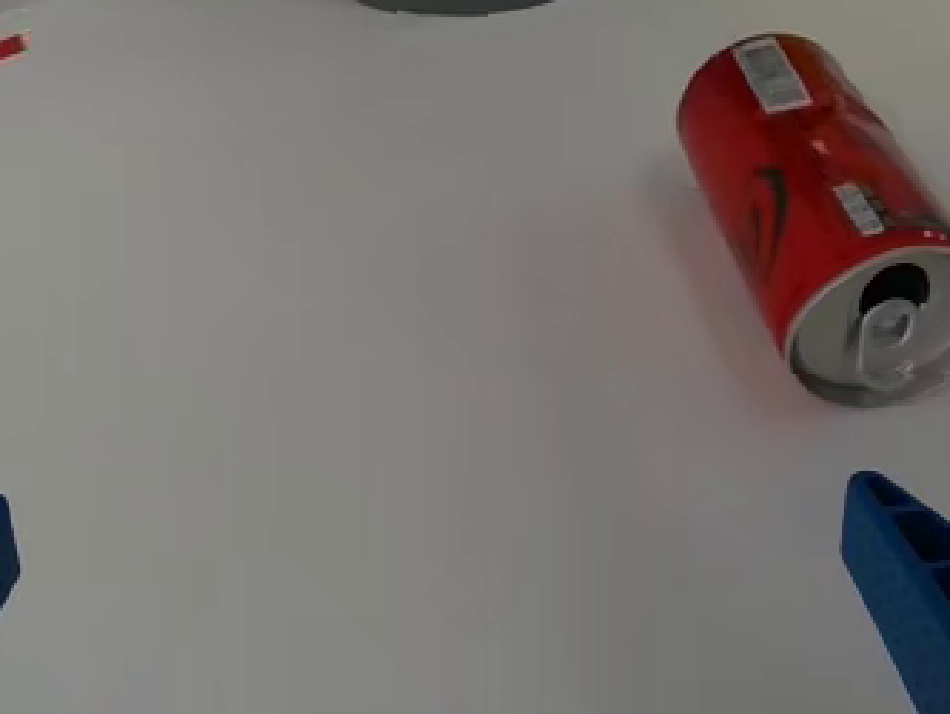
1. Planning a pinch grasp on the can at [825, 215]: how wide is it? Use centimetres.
Around 5.0 centimetres, I'd say.
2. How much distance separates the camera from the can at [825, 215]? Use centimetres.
27.3 centimetres from the camera.
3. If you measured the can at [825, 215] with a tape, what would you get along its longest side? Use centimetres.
11.2 centimetres, roughly.
